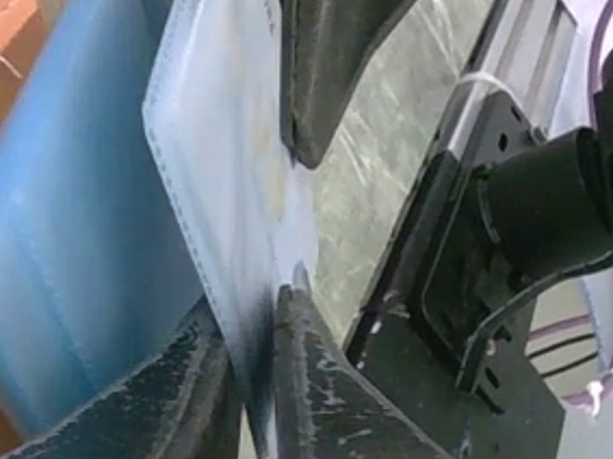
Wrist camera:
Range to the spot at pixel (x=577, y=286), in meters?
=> 0.534 m
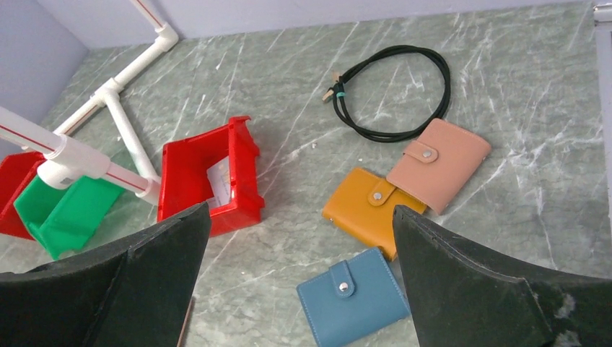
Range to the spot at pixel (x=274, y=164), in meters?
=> 0.476 m
